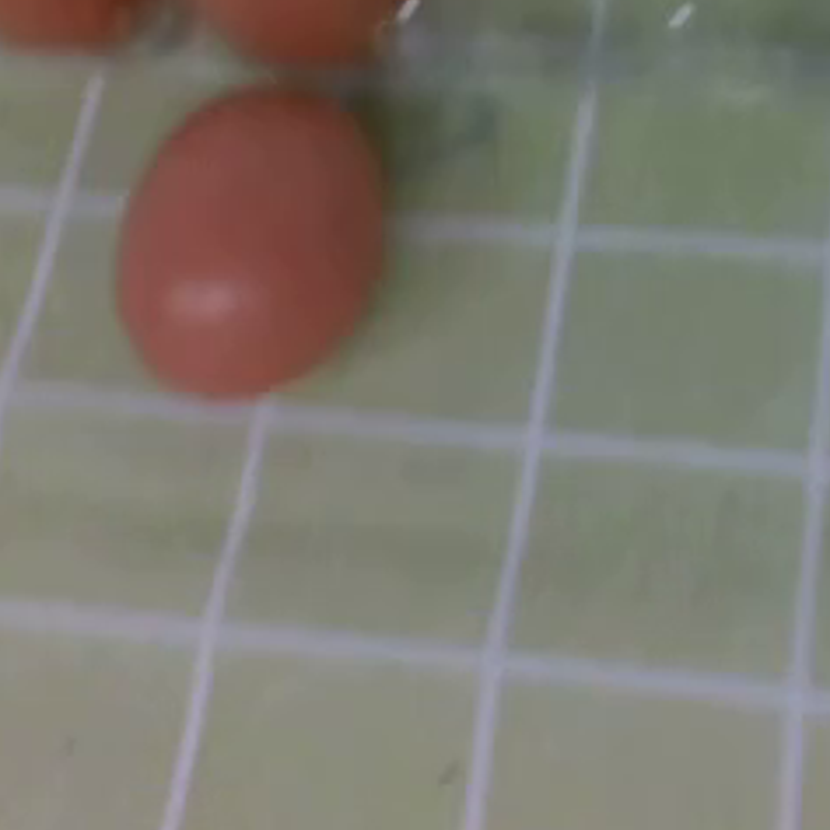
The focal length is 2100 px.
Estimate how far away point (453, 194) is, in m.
0.38
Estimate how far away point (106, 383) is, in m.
0.37
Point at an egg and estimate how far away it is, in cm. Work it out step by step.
Position in the image: (250, 260)
Edges: (250, 89), (250, 397)
Apparent size = 397 − 89 = 308 px
Actual size ≈ 5.3 cm
Depth = focal length × actual size ÷ apparent size = 2100 × 5.3 ÷ 308 = 36.1 cm
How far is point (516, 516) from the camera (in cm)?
34.4
